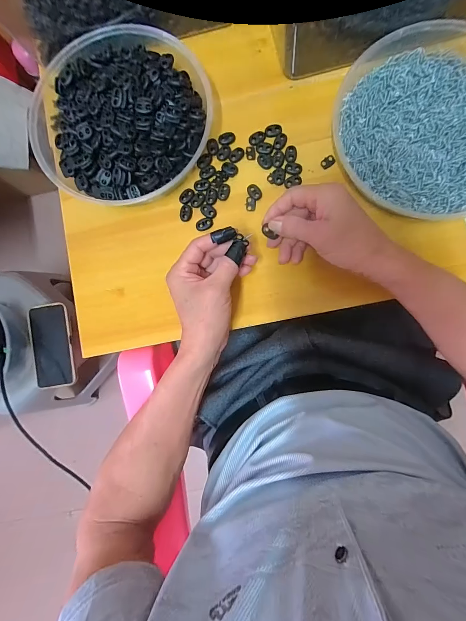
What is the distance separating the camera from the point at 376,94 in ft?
1.14

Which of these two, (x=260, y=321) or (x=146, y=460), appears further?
(x=260, y=321)

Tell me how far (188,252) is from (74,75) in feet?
0.97

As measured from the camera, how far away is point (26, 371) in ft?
1.95

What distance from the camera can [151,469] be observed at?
0.32 m

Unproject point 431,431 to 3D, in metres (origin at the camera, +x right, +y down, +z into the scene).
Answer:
(0.226, 0.138, 0.333)

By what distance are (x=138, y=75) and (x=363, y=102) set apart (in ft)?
0.90

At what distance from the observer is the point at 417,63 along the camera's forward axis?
349 mm

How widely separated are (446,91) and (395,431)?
1.310 feet

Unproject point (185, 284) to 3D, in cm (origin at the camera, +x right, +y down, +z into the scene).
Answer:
(-4.9, -2.7, 30.4)

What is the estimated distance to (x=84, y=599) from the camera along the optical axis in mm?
240

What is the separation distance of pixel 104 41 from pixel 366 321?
50.2 centimetres

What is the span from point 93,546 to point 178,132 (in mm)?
460

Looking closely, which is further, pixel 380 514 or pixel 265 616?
pixel 380 514

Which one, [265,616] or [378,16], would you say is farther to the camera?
[378,16]

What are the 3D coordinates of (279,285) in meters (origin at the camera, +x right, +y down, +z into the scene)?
(0.059, -0.032, 0.373)

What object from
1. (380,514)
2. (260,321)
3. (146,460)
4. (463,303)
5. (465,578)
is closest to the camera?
(465,578)

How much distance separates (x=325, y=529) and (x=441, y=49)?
0.53m

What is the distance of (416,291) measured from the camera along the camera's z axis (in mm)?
277

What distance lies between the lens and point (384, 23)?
0.33 meters

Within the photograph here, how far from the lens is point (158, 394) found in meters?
0.32

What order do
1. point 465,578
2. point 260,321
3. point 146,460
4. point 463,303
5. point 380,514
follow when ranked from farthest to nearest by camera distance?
point 260,321, point 146,460, point 463,303, point 380,514, point 465,578

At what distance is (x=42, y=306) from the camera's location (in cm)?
60.3
